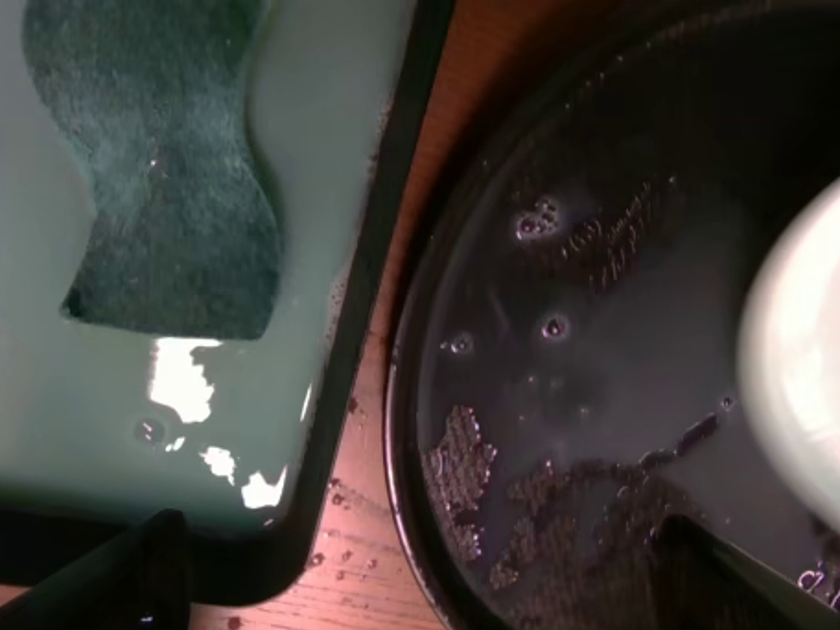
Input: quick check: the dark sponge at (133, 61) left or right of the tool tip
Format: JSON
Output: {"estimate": "left"}
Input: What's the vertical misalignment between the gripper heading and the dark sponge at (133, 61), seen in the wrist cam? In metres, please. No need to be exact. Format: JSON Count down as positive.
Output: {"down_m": -0.07}
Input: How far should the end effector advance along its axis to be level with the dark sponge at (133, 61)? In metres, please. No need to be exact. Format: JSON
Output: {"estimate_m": 0.13}
